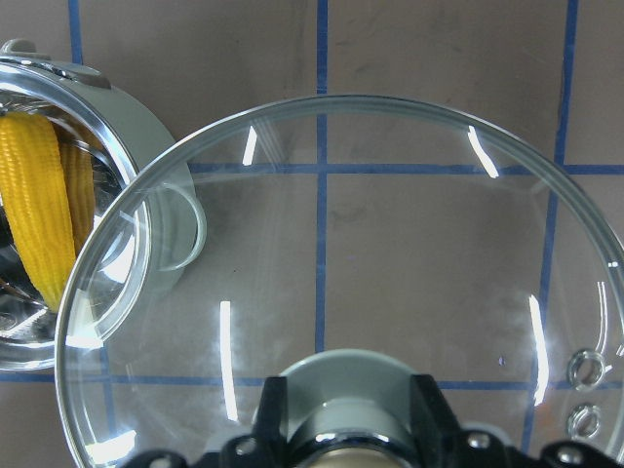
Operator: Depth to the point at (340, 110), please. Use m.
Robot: Close to 0.173 metres.
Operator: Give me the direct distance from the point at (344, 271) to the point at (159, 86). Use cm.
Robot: 26.3 centimetres or so.
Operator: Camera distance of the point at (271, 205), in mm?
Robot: 446 millimetres or so.
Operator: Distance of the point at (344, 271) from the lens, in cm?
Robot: Roughly 47.2 centimetres.
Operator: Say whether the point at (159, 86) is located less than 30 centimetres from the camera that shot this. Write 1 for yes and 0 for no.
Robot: 0
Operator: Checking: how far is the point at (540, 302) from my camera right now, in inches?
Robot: Somewhere near 18.5 inches.
